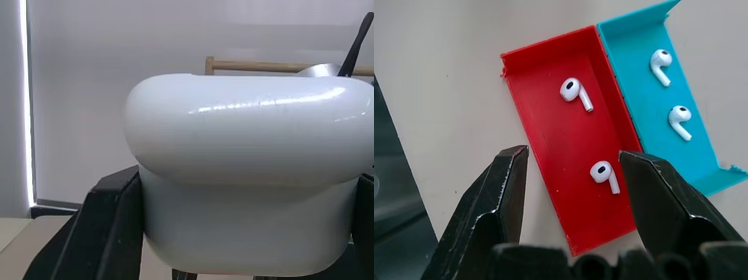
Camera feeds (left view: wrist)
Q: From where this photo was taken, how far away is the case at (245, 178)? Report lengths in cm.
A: ~8.0 centimetres.
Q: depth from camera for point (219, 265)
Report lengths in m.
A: ~0.095 metres.
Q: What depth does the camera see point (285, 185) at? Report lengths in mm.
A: ~82 millimetres.
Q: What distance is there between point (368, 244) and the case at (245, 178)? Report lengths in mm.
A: ~31 millimetres.
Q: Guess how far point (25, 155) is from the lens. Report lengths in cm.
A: ~126.9 centimetres.
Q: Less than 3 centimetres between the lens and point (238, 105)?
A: No.
